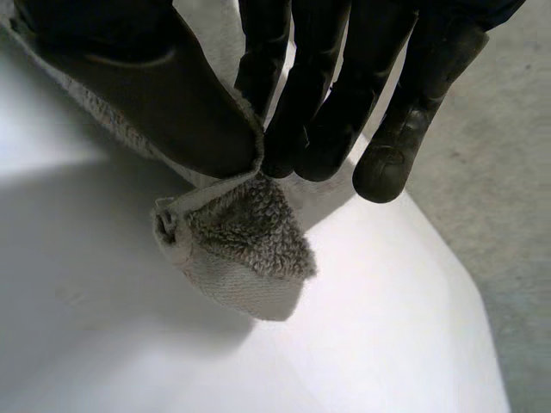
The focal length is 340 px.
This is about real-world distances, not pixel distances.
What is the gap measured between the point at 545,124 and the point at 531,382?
495 mm

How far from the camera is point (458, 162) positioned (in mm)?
602

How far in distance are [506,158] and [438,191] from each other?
0.119 m

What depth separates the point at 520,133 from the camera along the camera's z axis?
552mm

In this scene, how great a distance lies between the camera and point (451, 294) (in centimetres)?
46.4

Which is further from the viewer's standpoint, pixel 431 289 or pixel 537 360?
pixel 537 360

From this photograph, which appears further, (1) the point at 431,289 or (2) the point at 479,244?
(2) the point at 479,244

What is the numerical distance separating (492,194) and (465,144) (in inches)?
3.94

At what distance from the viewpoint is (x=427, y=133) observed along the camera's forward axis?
1.997 feet

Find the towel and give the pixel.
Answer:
(245,249)

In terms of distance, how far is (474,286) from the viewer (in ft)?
2.059

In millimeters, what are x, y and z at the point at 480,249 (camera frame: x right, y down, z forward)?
(388, 85, 627)

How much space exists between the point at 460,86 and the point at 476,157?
4.91 inches

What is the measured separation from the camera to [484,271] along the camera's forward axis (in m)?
0.636

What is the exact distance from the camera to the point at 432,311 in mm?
370

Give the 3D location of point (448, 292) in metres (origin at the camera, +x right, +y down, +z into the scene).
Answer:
(0.240, 0.121, 0.461)

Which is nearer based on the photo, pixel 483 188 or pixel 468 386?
pixel 468 386

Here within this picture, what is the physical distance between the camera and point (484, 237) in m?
0.619
